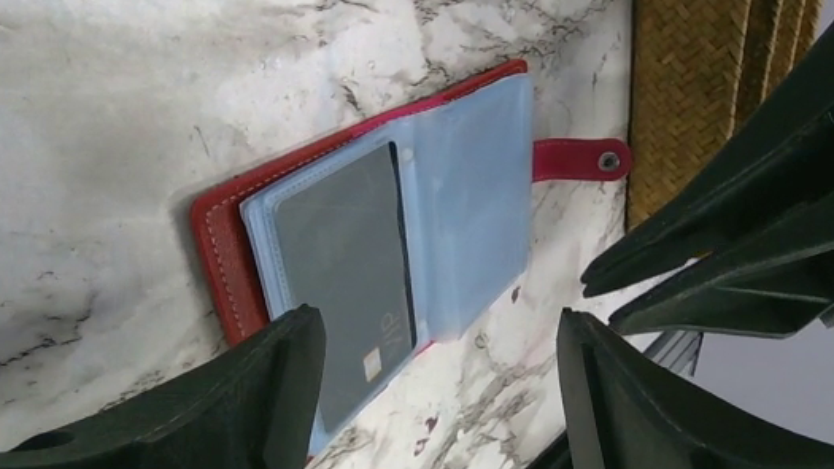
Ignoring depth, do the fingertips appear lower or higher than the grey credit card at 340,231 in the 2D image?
Lower.

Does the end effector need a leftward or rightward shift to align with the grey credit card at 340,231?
left

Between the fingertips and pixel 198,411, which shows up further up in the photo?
The fingertips.

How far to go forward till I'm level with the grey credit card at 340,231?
Approximately 4.3 centimeters.

